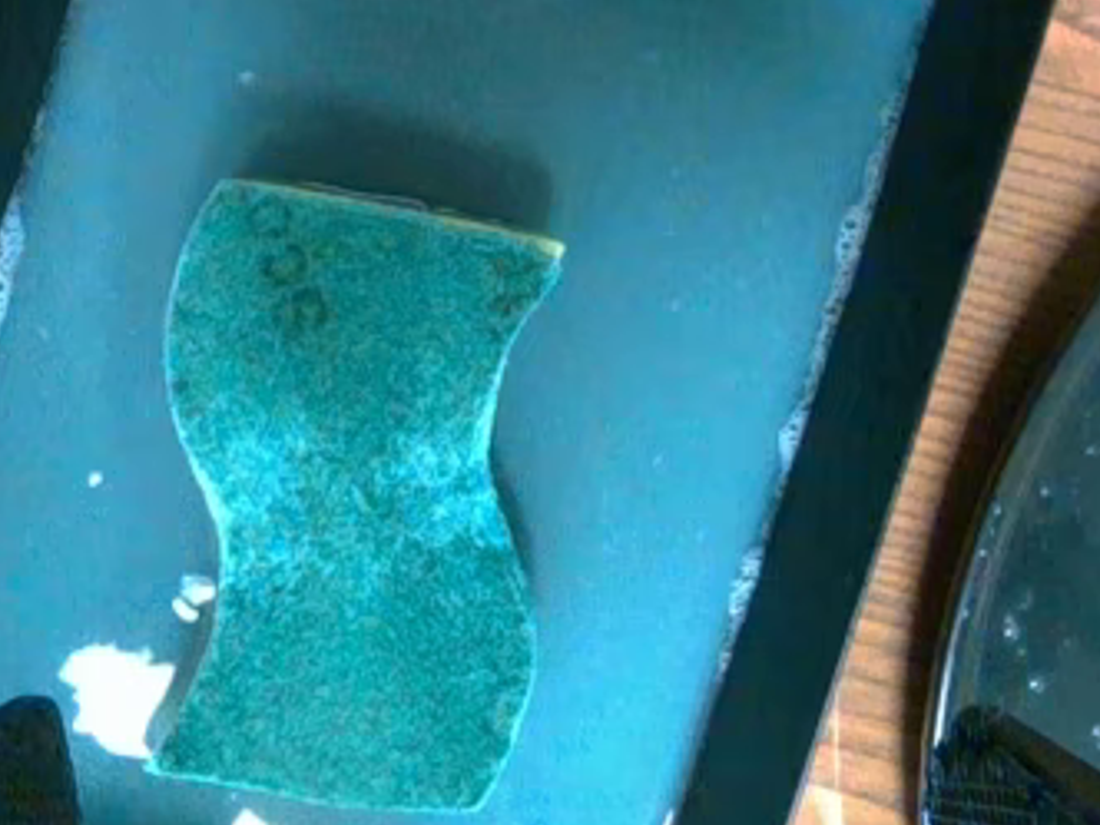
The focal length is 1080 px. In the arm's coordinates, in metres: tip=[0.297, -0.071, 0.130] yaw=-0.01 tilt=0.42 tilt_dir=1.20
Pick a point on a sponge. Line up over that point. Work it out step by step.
Sponge: pixel (359, 528)
Spot straight below the gripper: (407, 520)
Gap right in the image ≈ -0.009 m
Gap up in the image ≈ -0.001 m
Image right, in the arm's axes = (cos(yaw), sin(yaw)) = (cos(-0.01), sin(-0.01)) = (1.000, -0.010)
Image up, in the arm's axes = (-sin(yaw), cos(yaw)) = (0.010, 1.000)
Move = gap right × image right + gap up × image up = -0.009 × (1.000, -0.010) + (-0.001) × (0.010, 1.000) = (-0.009, -0.001) m
New position = tip + move = (0.297, -0.071) + (-0.009, -0.001) = (0.288, -0.072) m
Length of the move = √((-0.009)² + (-0.001)²) = 0.009 m
Lined up already (within 0.02 m)? 0.009 < 0.02, so yes
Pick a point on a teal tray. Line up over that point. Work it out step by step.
Teal tray: pixel (767, 177)
Spot straight below the gripper: (407, 520)
Gap right in the image ≈ 0.079 m
Gap up in the image ≈ 0.070 m
Image right, in the arm's axes = (cos(yaw), sin(yaw)) = (cos(-0.01), sin(-0.01)) = (1.000, -0.010)
Image up, in the arm's axes = (-sin(yaw), cos(yaw)) = (0.010, 1.000)
Move = gap right × image right + gap up × image up = 0.079 × (1.000, -0.010) + 0.070 × (0.010, 1.000) = (0.080, 0.069) m
New position = tip + move = (0.297, -0.071) + (0.080, 0.069) = (0.377, -0.002) m
Length of the move = √(0.080² + 0.069²) = 0.106 m
Lined up already (within 0.02 m)? 0.106 ≥ 0.02, so no
